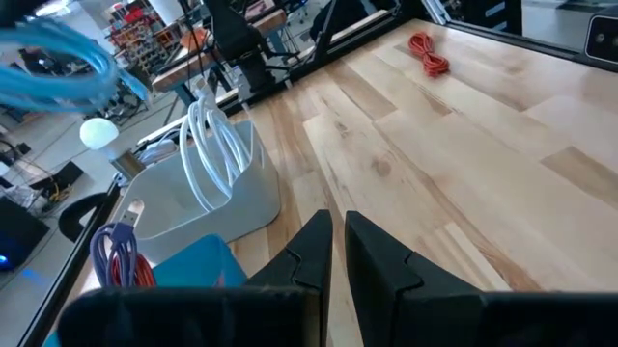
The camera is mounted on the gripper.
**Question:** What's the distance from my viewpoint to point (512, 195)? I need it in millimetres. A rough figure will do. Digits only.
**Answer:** 266

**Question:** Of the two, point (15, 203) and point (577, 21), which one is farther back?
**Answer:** point (15, 203)

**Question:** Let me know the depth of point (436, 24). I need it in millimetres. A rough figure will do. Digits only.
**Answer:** 606

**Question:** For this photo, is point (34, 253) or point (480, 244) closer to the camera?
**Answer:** point (480, 244)

